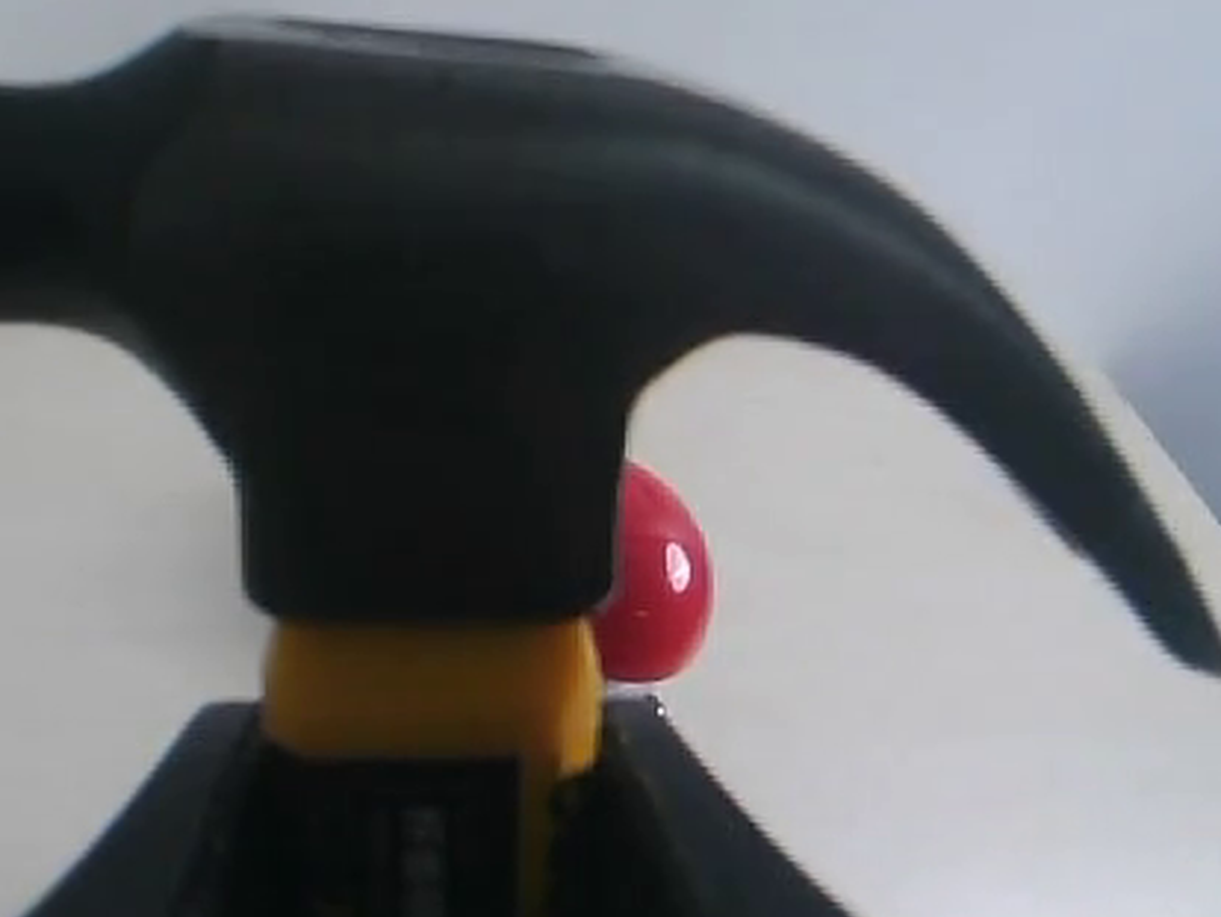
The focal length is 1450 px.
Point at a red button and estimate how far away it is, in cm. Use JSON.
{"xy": [656, 582], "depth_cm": 47.8}
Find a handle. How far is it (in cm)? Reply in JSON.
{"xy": [429, 723], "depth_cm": 9.5}
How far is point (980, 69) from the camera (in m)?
0.668
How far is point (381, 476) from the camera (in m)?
0.092
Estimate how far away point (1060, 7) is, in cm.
65.0
